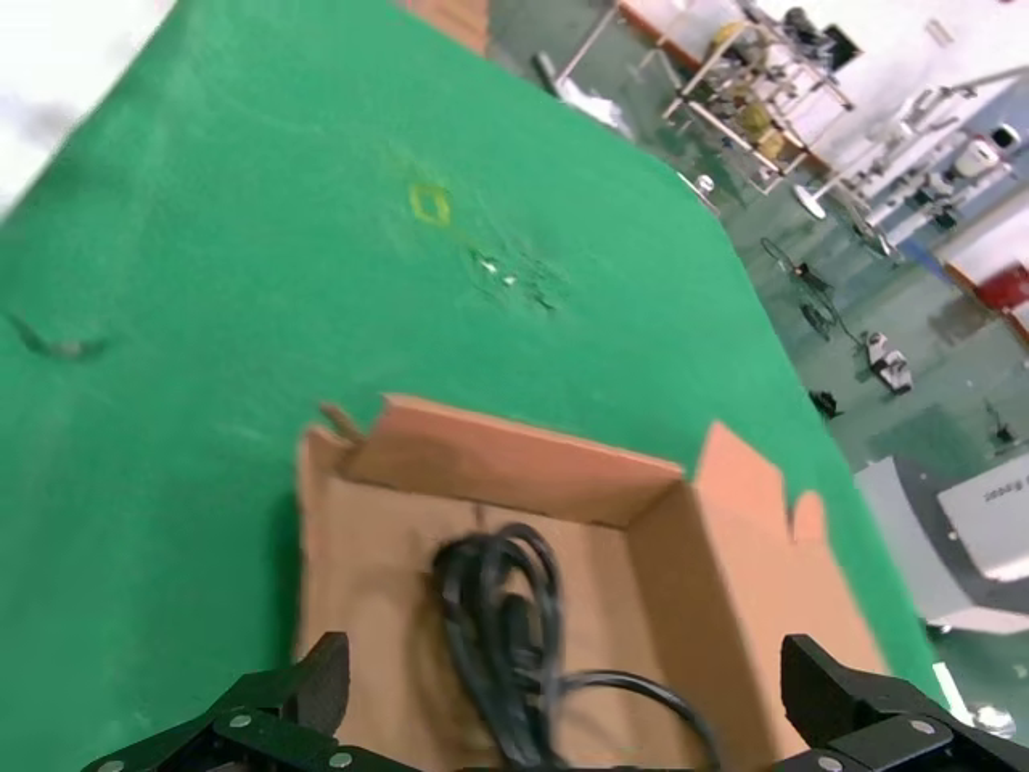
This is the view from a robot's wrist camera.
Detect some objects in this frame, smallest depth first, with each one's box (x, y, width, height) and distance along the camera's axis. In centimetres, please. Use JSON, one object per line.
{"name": "black coiled cable", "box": [433, 523, 291, 247], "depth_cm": 24.6}
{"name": "open cardboard box", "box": [297, 396, 586, 376], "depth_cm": 31.9}
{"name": "white gray machine", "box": [855, 455, 174, 179], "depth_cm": 196.2}

